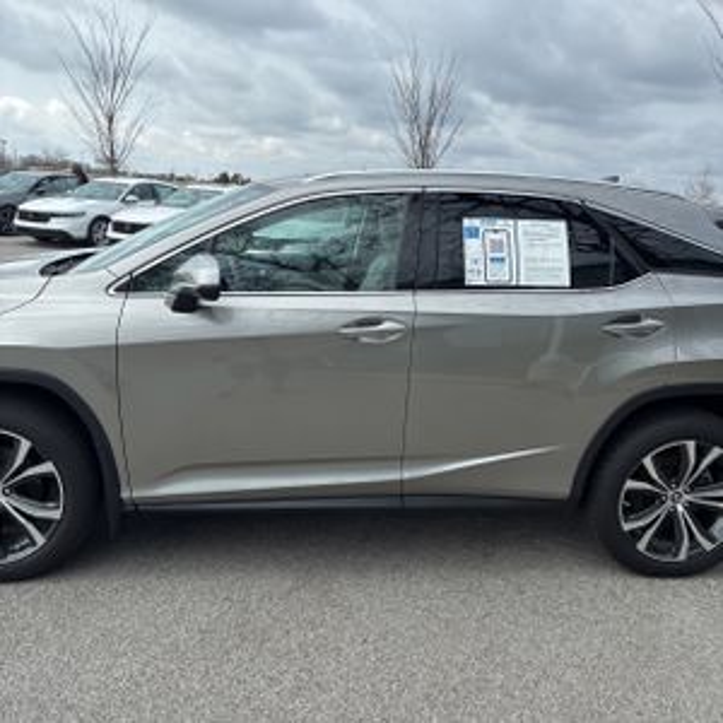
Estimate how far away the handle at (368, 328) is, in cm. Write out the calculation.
Opposite edges: (338, 330), (407, 330)
True span ≈ 26.5 cm
Span in the image = 407 − 338 = 69 px
Focal length ≈ 720 px
Distance = focal length × true span / span in the image = 720 × 26.5 / 69 = 276.5 cm
